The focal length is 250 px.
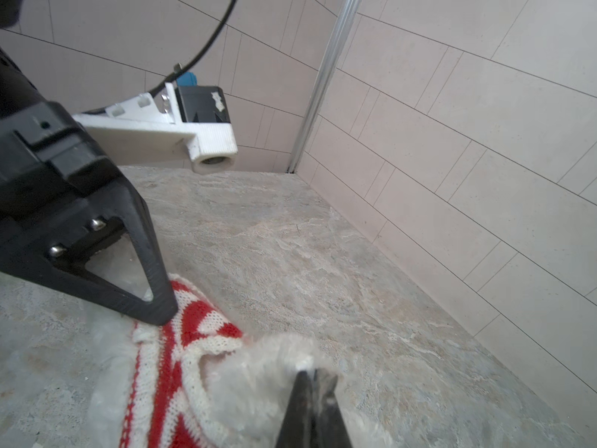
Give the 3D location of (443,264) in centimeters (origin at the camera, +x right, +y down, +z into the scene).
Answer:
(37.0, 9.9, 62.2)

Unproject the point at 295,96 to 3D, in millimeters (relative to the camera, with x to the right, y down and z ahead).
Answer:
(-8, -370, 816)

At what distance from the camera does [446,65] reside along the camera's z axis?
23.33 inches

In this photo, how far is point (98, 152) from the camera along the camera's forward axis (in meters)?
0.12

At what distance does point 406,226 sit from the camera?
26.90 inches

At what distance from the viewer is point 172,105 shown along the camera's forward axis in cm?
16.7

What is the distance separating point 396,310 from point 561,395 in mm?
365

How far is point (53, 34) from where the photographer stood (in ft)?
1.52

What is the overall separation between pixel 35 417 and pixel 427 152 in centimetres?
76.7

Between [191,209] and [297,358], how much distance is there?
491mm

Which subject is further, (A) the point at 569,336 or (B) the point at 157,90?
(A) the point at 569,336

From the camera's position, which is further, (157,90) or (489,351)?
(489,351)

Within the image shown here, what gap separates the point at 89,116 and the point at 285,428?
166 mm

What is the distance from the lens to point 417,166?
65.4 centimetres

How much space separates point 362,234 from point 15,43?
80.1 cm

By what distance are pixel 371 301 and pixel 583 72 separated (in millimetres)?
533

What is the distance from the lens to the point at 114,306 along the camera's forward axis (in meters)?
0.14

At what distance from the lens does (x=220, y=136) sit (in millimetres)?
176

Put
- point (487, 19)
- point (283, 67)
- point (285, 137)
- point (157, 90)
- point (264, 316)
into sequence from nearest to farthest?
point (157, 90), point (264, 316), point (487, 19), point (283, 67), point (285, 137)

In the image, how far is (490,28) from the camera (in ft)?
1.75

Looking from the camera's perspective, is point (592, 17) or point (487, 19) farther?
point (487, 19)

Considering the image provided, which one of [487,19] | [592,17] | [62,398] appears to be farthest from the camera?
[487,19]

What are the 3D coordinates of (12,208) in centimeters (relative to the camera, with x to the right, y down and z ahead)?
(-12.8, -0.7, 11.8)
